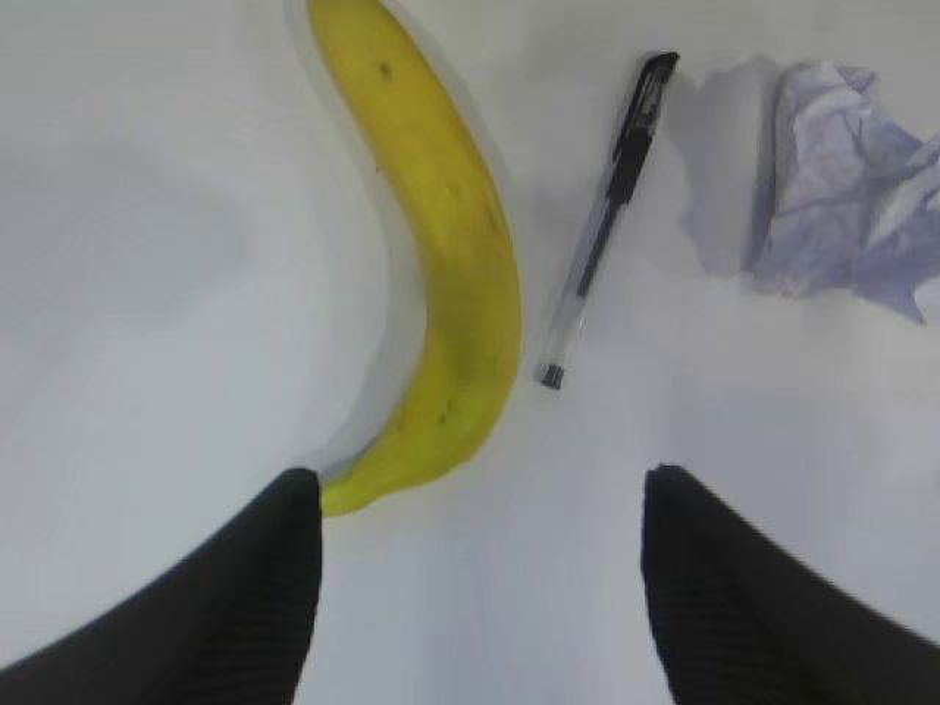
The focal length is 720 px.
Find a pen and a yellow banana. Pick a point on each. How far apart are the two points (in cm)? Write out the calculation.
Pen: at (635, 140), depth: about 30.4 cm
Yellow banana: at (429, 157), depth: about 25.5 cm
Offset across the image: about 8.6 cm
Depth offset = 30.4 - 25.5 = 4.9 cm
Total distance = sqrt(offset across the image^2 + depth offset^2) = sqrt(8.6^2 + 4.9^2) = 9.9 cm
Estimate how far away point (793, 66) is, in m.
0.33
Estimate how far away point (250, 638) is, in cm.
8.7
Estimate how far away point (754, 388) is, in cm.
31.7
